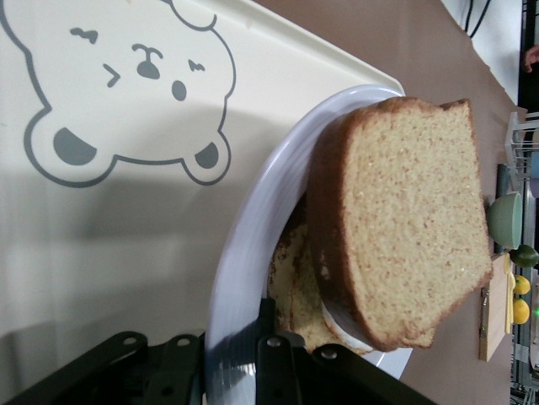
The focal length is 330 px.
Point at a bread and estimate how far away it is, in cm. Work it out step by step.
Pixel: (397, 224)
Endpoints: (380, 102), (412, 340)
Size in the image = sqrt((412 - 380)^2 + (340 - 102)^2) = 240 px
Real size ≈ 10.7 cm
Distance = focal length * real size / size in the image = 330 * 10.7 / 240 = 14.7 cm
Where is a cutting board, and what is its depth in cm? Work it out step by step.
Pixel: (494, 291)
Endpoints: (487, 360), (500, 255)
Size in the image = sqrt((500 - 487)^2 + (360 - 255)^2) = 106 px
Real size ≈ 26.4 cm
Distance = focal length * real size / size in the image = 330 * 26.4 / 106 = 82.2 cm
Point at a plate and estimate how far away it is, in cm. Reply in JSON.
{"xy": [268, 206], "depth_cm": 12.5}
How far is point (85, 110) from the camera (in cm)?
14.4
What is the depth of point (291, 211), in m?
0.143
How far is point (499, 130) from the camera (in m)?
0.860
